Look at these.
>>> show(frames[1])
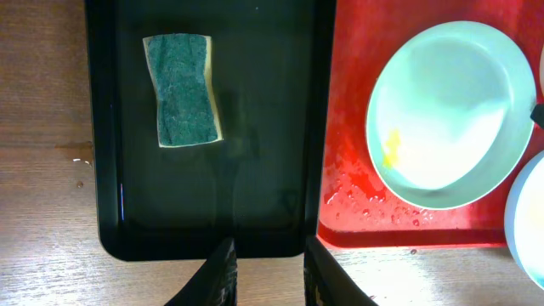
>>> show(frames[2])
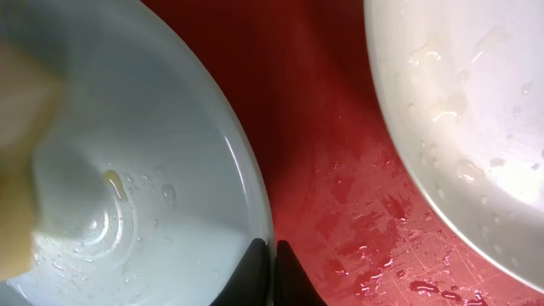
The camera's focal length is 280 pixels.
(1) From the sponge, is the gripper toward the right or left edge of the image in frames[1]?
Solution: right
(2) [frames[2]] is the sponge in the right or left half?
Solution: left
